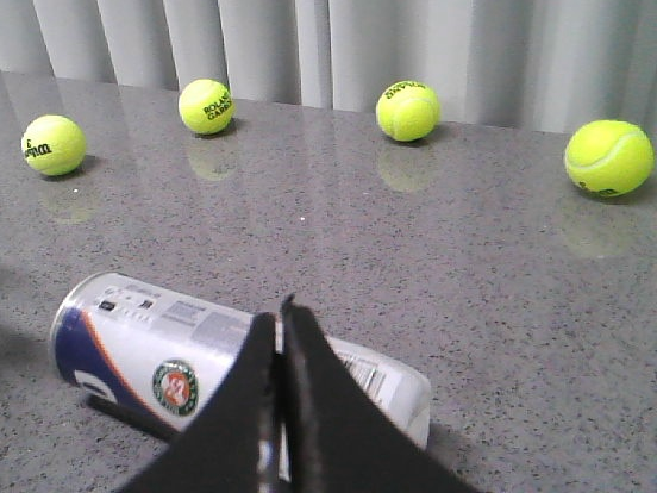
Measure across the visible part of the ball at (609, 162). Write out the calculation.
True span ≈ 6.5 cm
Endpoints: (609, 120), (609, 195)
Span in pixels = 195 − 120 = 75 px
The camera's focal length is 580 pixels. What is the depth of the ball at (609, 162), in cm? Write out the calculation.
Distance = focal length × true span ÷ span in pixels = 580 × 6.5 ÷ 75 = 50.3 cm
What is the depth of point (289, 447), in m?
0.09
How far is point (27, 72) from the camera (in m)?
1.10
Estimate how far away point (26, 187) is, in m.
0.66
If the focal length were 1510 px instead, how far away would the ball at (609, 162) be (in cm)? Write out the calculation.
Distance = focal length × true span ÷ span in pixels = 1510 × 6.5 ÷ 75 = 130.9 cm
